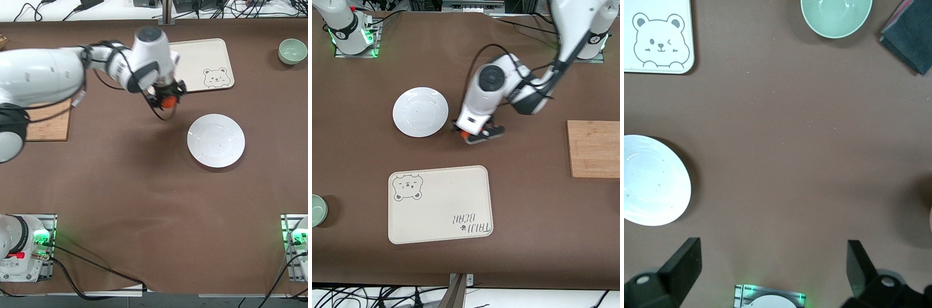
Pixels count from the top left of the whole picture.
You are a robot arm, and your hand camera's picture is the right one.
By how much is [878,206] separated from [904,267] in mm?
189

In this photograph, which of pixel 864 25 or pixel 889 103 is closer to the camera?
pixel 864 25

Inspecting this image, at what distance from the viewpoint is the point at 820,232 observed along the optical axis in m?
0.60

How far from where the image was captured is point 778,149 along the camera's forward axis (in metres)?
0.55

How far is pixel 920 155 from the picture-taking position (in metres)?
0.52

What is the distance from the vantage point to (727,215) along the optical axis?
61.6 centimetres

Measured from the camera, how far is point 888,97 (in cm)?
49.1

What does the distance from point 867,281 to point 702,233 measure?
0.60m

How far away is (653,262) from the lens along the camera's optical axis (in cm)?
68.5

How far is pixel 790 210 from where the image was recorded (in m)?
0.59

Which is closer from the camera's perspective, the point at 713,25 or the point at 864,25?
the point at 864,25

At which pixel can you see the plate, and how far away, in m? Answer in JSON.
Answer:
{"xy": [642, 180], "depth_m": 0.607}

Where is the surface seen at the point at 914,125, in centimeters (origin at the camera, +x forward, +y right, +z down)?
(50.1, 28.6, -6.0)

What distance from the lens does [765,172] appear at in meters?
0.57

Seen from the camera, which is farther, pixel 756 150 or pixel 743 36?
pixel 756 150

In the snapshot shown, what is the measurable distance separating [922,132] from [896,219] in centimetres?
21.2

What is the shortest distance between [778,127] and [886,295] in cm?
45.7

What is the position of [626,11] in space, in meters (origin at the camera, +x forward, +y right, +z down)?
(0.500, -0.294, -0.279)
